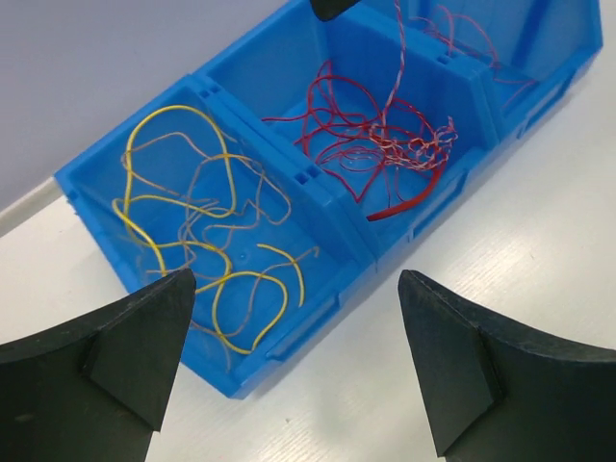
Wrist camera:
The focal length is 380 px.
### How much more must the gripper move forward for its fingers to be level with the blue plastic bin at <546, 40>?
30.7 centimetres

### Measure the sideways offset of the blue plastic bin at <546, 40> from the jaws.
right by 24.4 centimetres

